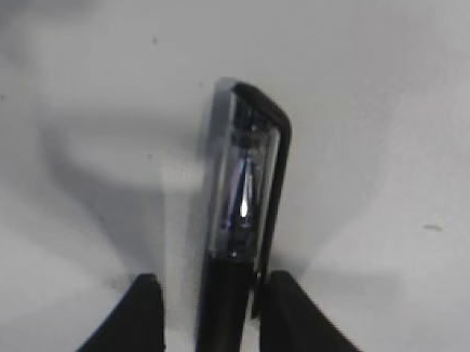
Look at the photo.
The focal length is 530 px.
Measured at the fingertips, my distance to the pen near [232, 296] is 0.7 cm.
